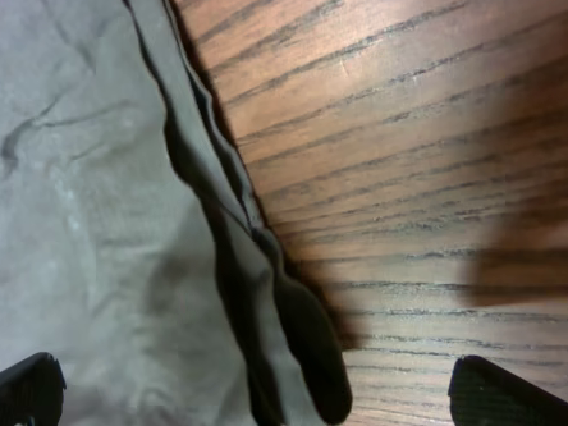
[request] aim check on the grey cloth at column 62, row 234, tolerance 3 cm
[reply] No
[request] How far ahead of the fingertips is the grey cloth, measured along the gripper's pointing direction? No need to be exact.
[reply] 7 cm
